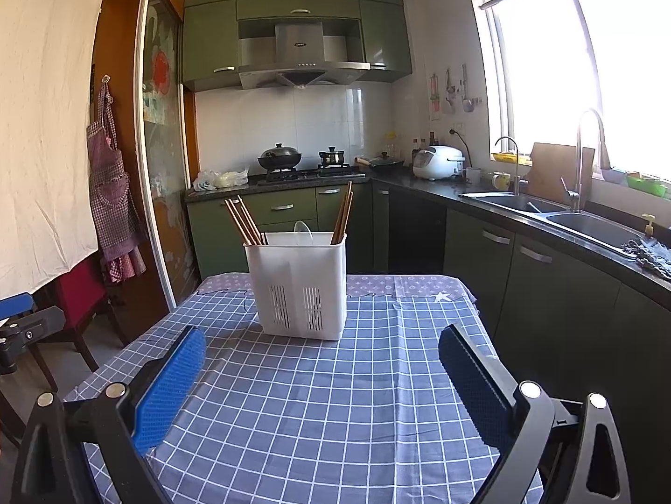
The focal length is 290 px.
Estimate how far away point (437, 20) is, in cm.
144.4
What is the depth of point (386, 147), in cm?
238.0
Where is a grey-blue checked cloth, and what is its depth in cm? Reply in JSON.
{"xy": [321, 410], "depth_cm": 30.4}
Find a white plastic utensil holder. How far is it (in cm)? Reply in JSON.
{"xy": [300, 286], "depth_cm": 40.7}
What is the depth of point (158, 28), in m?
1.126
